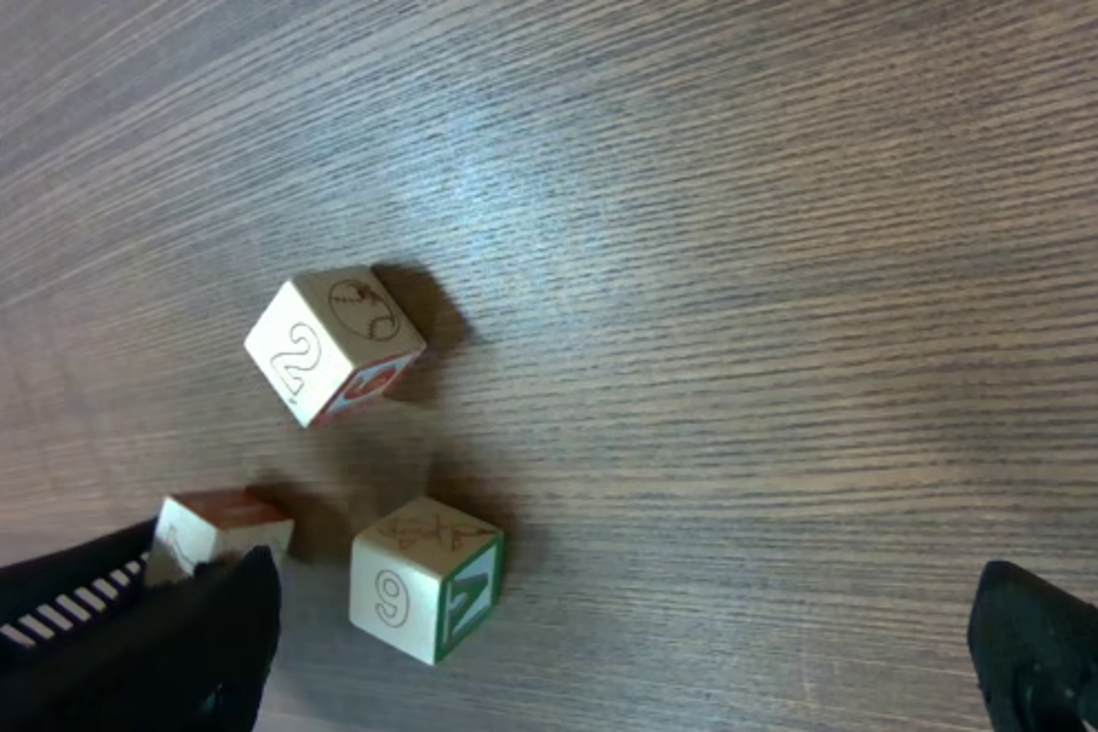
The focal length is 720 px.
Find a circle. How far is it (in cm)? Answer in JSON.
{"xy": [362, 311], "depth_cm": 19.4}
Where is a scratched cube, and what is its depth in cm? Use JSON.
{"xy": [427, 555], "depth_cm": 19.1}
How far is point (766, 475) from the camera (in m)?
0.17
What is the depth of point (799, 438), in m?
0.17
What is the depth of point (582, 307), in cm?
18.3
